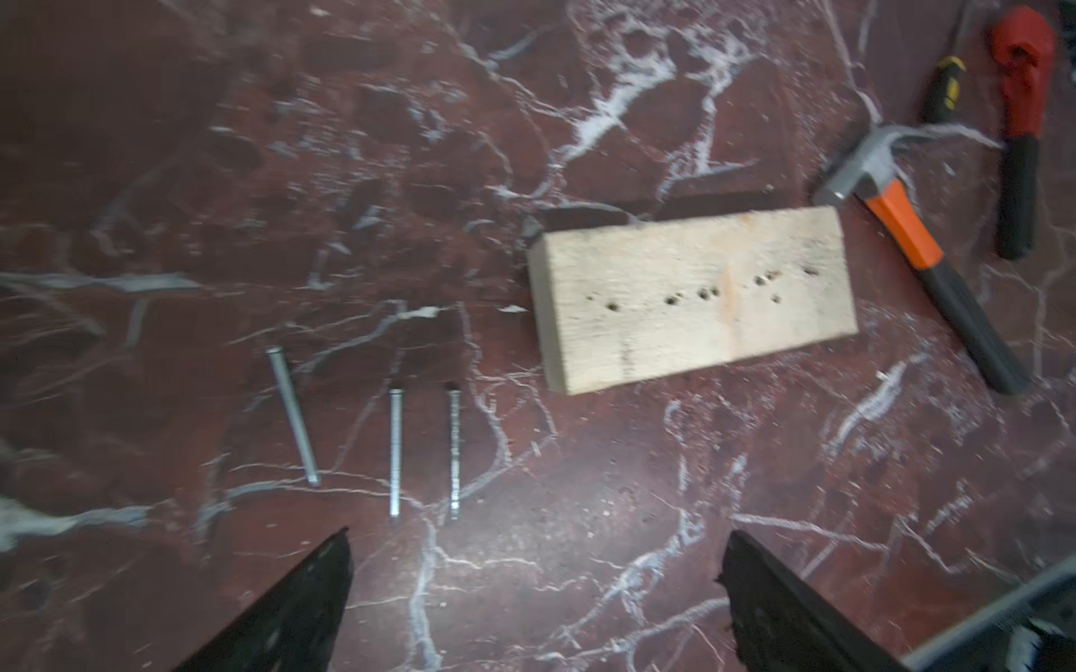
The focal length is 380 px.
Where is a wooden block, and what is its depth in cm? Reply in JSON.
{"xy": [692, 303], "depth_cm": 21.4}
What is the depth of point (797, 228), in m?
0.24
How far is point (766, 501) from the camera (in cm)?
26.5
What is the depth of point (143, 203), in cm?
18.4
